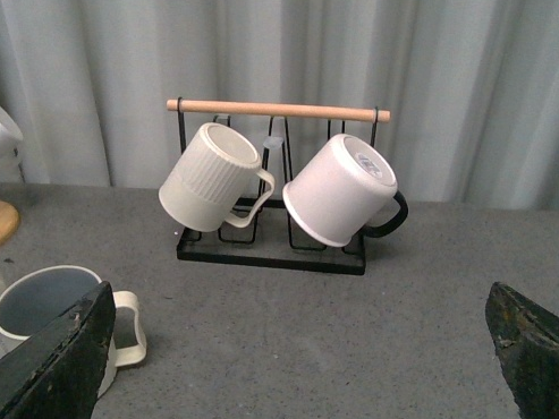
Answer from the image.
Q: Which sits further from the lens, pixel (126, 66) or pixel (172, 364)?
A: pixel (126, 66)
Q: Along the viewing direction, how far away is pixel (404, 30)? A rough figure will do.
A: 60 cm
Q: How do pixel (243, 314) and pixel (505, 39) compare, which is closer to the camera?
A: pixel (243, 314)
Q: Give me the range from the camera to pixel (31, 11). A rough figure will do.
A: 53 cm
